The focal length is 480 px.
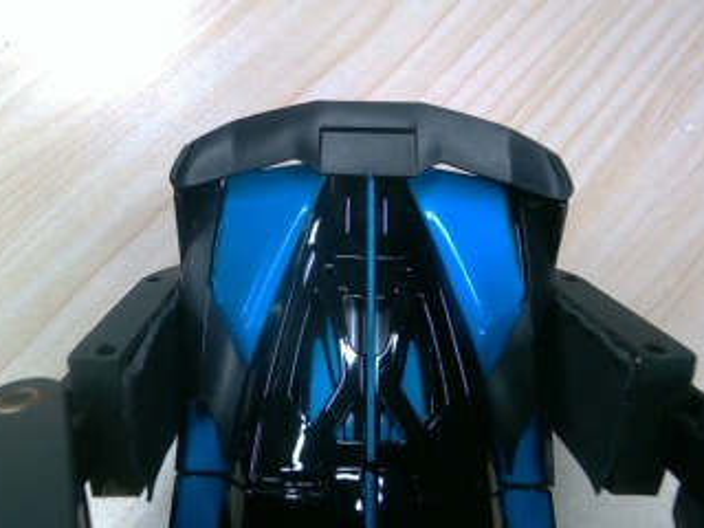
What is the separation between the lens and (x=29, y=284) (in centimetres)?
11.3

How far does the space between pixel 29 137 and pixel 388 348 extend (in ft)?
0.393

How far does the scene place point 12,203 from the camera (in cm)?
12.0

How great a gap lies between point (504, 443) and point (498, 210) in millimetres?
37

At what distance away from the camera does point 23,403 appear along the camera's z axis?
2.21 inches

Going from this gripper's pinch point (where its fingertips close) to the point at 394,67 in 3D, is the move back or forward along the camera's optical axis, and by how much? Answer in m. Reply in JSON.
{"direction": "forward", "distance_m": 0.028}

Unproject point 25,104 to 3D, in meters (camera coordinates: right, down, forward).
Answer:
(-0.095, -0.047, 0.131)

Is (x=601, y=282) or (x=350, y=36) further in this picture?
(x=350, y=36)

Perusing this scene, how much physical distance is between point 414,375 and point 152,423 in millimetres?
41

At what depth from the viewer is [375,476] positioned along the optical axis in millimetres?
74

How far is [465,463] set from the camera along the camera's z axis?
75 mm

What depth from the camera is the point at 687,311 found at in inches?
4.73

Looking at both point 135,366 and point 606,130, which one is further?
point 606,130

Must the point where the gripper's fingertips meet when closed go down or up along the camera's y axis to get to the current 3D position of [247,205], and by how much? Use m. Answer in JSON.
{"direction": "up", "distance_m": 0.017}

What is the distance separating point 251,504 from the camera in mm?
73

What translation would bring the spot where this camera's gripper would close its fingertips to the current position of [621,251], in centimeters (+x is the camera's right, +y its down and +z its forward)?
(6.7, -1.1, 1.1)

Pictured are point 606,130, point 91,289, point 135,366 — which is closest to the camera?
point 135,366

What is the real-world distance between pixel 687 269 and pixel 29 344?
16.1cm

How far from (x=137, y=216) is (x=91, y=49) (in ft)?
0.200

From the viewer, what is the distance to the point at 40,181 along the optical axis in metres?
0.123

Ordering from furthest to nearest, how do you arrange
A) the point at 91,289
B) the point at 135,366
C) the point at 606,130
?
the point at 606,130
the point at 91,289
the point at 135,366

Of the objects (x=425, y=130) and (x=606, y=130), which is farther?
(x=606, y=130)

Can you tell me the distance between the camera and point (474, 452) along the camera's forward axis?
2.95 inches

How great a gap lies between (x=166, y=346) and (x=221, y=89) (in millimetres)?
90

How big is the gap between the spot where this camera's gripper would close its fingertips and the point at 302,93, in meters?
0.063

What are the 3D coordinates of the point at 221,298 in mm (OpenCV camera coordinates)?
(-21, 6, 76)

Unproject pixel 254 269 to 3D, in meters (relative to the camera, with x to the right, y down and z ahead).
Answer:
(-0.016, 0.001, 0.077)
